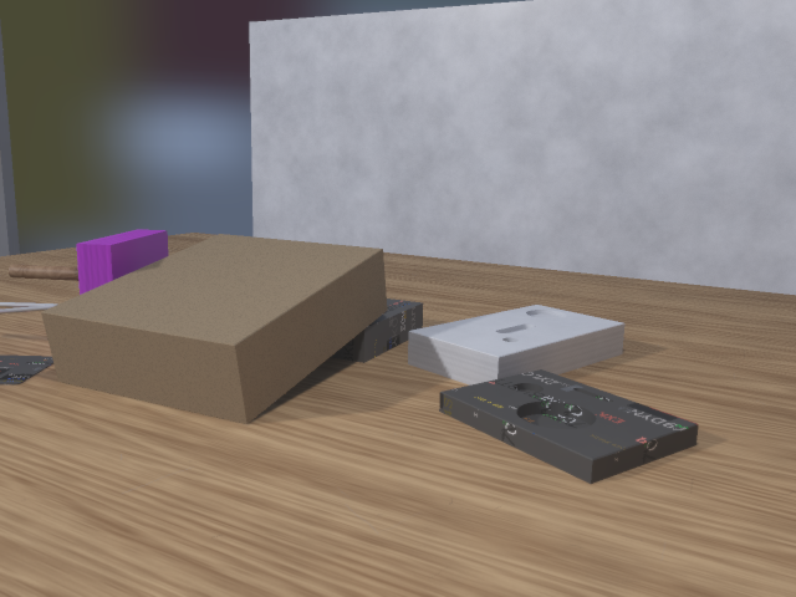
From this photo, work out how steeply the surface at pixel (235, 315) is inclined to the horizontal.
Approx. 11 degrees
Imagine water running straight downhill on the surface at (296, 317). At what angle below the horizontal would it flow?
Approx. 90 degrees
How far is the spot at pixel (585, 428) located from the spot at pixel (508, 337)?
Approx. 12.0 cm
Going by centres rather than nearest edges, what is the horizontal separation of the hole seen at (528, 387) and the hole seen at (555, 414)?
Approx. 4.0 cm
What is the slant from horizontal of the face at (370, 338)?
Approx. 90 degrees
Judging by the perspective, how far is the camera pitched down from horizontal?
Approx. 12 degrees
